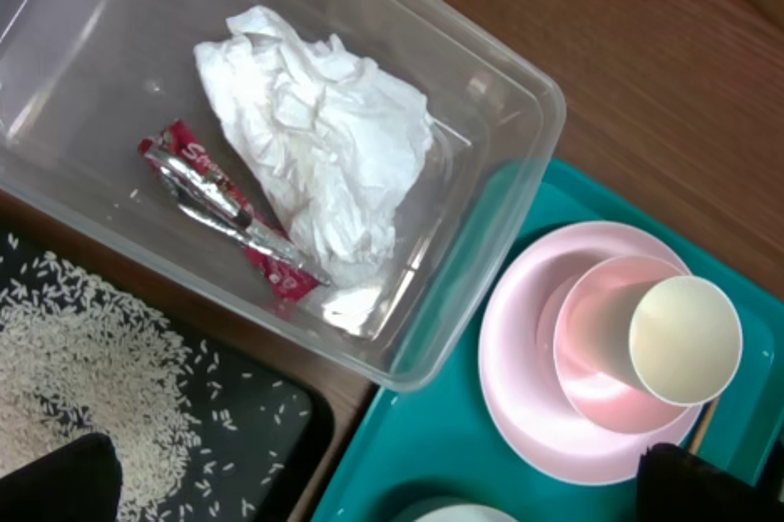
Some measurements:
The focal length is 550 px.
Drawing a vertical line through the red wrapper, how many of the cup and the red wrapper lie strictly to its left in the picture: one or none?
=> none
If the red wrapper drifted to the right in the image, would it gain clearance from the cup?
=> no
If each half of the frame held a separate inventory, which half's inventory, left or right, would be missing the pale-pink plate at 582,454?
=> left
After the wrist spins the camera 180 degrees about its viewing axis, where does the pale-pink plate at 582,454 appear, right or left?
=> left
